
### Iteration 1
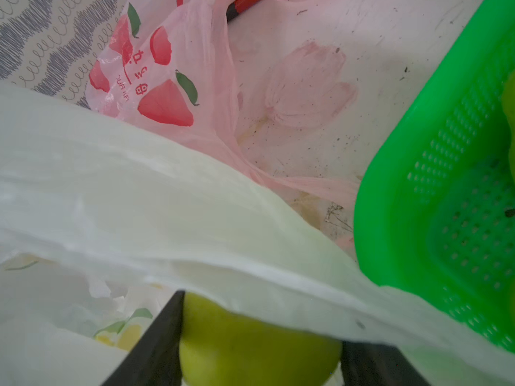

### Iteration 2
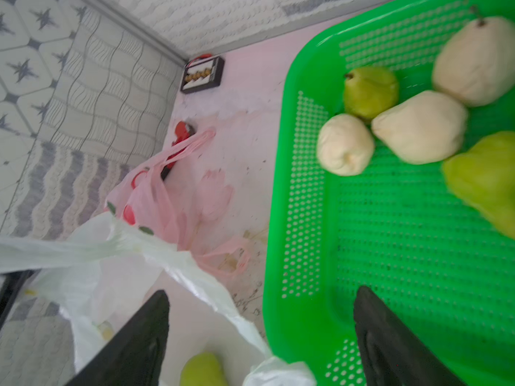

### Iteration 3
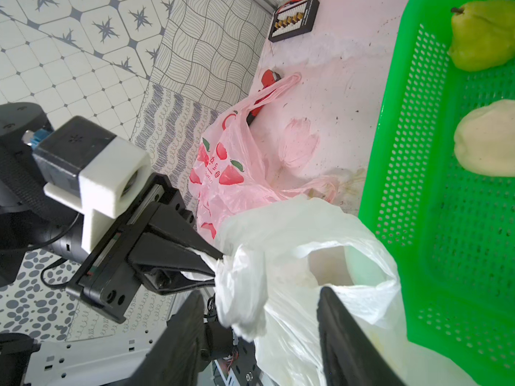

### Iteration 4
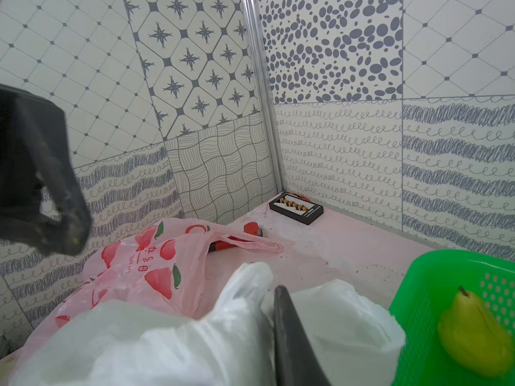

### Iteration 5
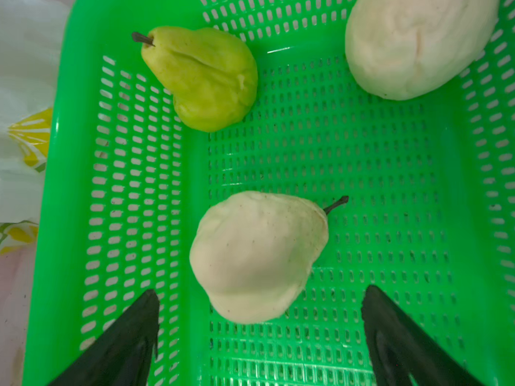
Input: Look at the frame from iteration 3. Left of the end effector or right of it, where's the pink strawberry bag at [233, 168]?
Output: Confirmed: left.
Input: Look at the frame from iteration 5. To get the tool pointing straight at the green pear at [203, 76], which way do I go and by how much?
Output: Just 3.6 cm left and 6.4 cm up.
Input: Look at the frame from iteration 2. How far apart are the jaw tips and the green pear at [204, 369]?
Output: Distance is 37.4 cm.
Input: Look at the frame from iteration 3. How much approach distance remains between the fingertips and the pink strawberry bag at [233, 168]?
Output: Looks like 38.0 cm.
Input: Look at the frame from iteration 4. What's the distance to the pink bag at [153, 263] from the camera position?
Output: Maybe 42.1 cm.
